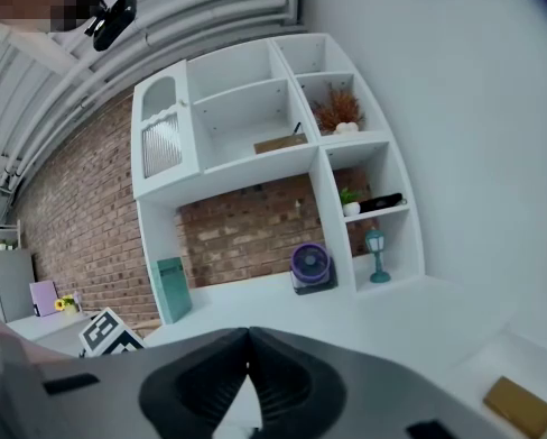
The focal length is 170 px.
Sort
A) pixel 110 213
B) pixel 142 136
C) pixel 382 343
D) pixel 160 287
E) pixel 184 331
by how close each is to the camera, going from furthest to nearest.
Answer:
1. pixel 110 213
2. pixel 142 136
3. pixel 160 287
4. pixel 184 331
5. pixel 382 343

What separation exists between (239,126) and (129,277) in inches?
43.70

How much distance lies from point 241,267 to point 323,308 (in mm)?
463

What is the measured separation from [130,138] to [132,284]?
101.6 centimetres

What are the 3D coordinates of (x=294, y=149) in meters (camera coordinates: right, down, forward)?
(0.071, -0.230, 0.551)

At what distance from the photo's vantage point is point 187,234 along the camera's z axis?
82.8 cm

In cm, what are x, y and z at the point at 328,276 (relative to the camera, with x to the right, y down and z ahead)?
(22.6, 22.3, 64.4)

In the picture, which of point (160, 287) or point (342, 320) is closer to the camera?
point (342, 320)

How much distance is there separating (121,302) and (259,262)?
3.254ft

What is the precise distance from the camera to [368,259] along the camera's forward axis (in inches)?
28.52

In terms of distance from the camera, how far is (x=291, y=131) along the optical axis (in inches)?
30.74

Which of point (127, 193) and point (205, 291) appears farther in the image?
point (127, 193)

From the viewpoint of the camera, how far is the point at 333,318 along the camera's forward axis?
1.324 feet

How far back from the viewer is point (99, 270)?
79.0 cm

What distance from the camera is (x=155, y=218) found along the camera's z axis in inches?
24.24

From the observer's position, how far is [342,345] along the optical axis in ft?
0.93

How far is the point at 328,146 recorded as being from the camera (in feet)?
1.80

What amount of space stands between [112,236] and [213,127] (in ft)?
3.12

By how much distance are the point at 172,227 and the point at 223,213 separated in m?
0.27

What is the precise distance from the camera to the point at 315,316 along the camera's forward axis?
43.8 cm

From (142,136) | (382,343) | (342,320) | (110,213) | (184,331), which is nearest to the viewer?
(382,343)

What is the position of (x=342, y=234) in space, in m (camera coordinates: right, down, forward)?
(0.219, 0.043, 0.524)

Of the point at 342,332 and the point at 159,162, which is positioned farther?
the point at 159,162
